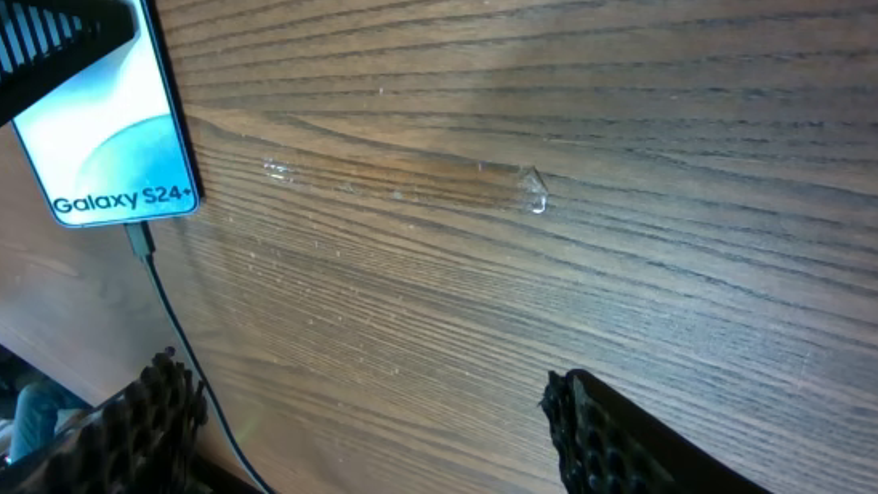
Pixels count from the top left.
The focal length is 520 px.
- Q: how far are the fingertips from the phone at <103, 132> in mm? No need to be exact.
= 236
